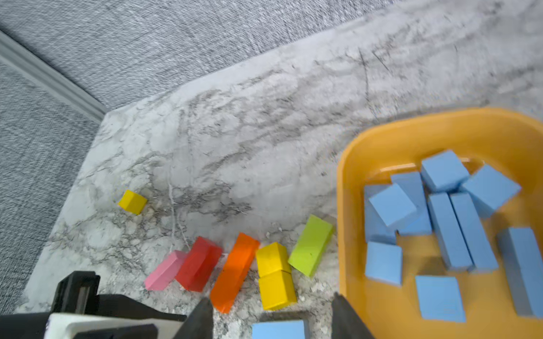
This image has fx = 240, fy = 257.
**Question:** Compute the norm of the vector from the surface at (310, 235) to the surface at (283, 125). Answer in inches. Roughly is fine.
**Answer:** 7

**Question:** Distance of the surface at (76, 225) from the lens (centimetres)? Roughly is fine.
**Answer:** 55

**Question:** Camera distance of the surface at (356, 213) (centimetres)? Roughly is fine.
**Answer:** 27

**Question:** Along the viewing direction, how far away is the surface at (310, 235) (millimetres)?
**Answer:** 290

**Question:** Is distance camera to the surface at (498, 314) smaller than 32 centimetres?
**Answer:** yes

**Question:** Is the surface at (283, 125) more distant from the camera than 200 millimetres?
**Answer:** yes

